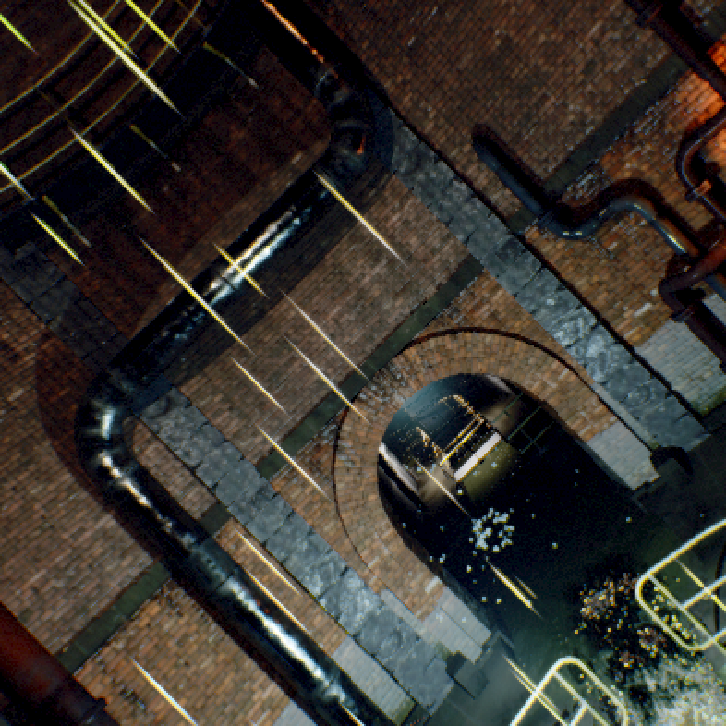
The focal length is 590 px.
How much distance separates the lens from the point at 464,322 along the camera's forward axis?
9472mm

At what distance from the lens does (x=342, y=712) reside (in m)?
8.25

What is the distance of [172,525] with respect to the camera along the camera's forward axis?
837cm

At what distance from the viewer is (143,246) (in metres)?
9.82

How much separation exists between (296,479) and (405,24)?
708cm

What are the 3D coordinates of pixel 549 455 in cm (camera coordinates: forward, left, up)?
(1343, -435, -211)

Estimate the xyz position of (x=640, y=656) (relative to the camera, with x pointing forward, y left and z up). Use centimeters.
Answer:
(742, -355, -372)

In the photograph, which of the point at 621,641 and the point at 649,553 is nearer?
the point at 621,641

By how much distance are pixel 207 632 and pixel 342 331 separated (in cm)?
480

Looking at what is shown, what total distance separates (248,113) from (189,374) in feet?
14.2

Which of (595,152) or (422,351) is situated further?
(422,351)

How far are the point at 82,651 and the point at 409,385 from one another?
569 cm

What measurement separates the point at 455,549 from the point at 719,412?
7555 millimetres

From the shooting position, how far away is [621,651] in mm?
7723

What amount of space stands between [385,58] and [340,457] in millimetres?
6191

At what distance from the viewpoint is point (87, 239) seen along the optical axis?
32.0 ft

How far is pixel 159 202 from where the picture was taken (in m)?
9.88

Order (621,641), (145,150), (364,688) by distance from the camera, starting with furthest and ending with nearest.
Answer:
(145,150) > (364,688) > (621,641)

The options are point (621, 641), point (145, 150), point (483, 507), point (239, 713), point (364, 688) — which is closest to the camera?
point (621, 641)

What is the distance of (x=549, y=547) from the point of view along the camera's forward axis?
38.1 ft

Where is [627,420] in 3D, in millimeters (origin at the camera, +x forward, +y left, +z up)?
(9143, -4229, -898)

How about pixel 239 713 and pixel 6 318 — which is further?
pixel 6 318

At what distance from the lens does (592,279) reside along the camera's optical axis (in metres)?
8.70
